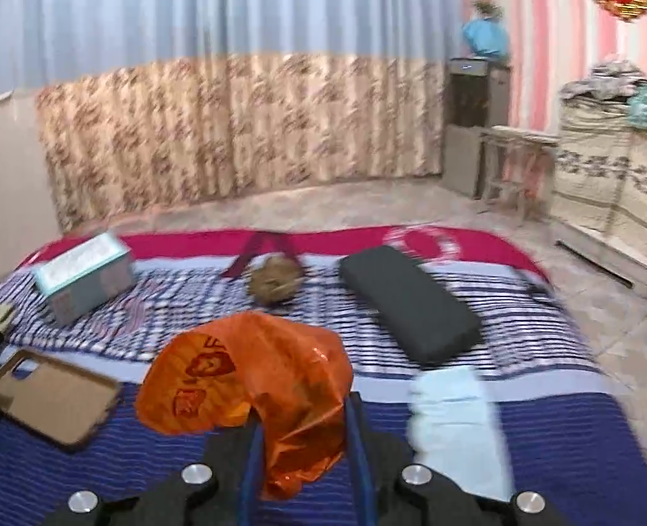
Operator: What's the range from the camera to the black flat case @ x=408, y=303, in centimeters? Answer in JSON.
Robot: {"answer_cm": 34.1}
Operator: Please tell me whether the striped bed @ x=562, y=442 or the brown phone case @ x=53, y=395 is farther from the camera. Answer in JSON.
Robot: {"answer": "brown phone case"}
Operator: How far does the camera sit from the crumpled orange plastic bag @ x=247, y=385, in centimeters? Answer in JSON.
Robot: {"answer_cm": 9.9}
Operator: the depth at the white tissue pack @ x=458, y=424, in centimeters? Answer in JSON.
Robot: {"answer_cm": 21.5}
